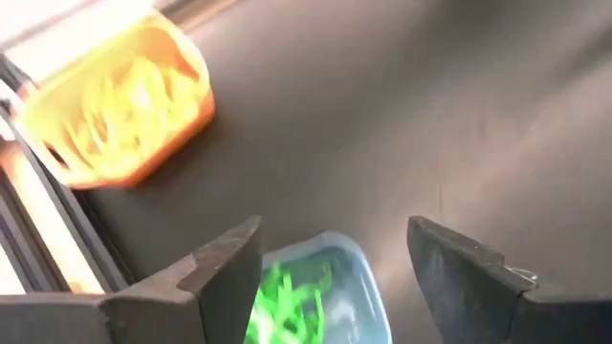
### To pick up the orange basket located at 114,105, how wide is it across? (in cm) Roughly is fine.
16 centimeters

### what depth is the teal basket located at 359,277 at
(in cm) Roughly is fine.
26 centimeters

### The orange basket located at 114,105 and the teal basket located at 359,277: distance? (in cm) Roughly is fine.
28 centimeters

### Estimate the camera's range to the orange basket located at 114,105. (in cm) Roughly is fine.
30 centimeters

